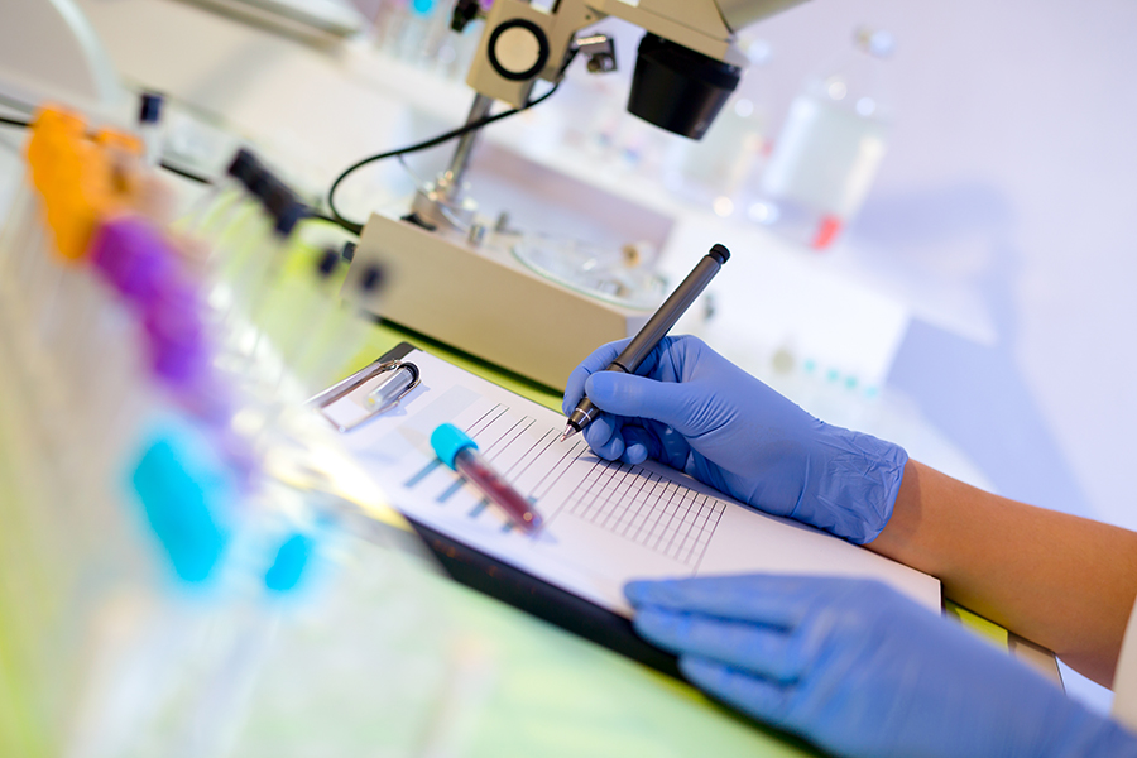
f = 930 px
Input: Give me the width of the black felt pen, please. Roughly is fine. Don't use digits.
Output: Ten millimetres.
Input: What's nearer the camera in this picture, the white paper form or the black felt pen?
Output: The white paper form.
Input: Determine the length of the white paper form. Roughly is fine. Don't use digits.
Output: Two hundred sixty-nine millimetres.
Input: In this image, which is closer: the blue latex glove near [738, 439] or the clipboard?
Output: The clipboard.
